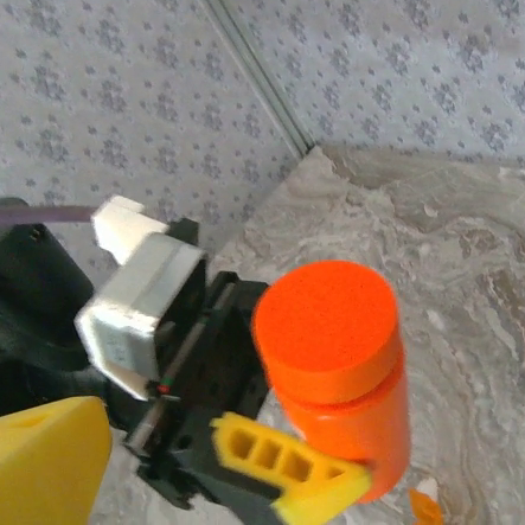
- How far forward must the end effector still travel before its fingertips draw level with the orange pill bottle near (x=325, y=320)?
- around 0.060 m
